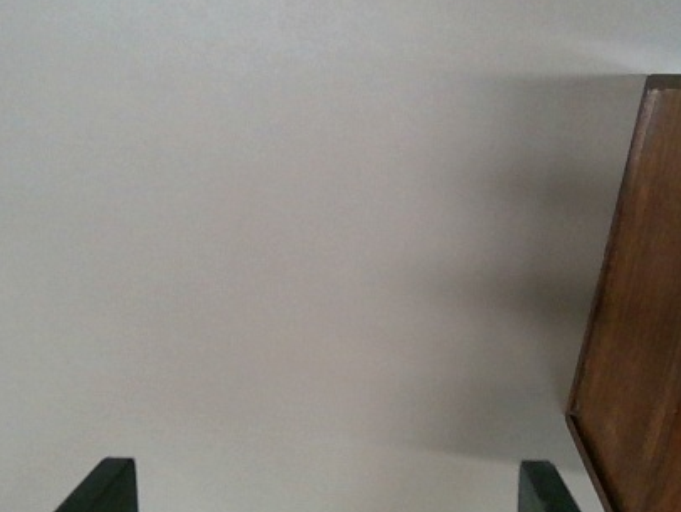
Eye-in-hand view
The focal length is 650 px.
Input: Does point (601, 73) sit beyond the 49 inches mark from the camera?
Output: nope
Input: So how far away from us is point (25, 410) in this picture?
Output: ~72.9 centimeters
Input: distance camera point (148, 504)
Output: ~74.6 centimeters
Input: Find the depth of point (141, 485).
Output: ~74.0 centimeters
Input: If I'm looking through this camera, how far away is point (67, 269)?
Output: ~67.8 centimeters
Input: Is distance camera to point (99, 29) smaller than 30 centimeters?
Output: nope
